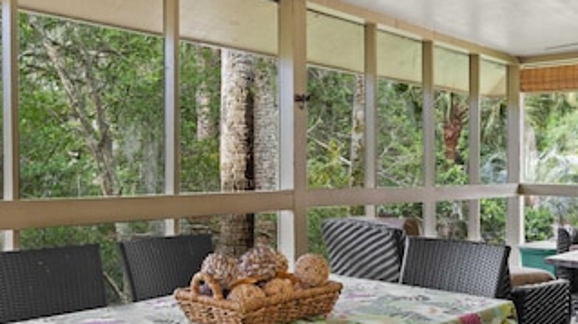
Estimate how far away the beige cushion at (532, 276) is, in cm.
435.5
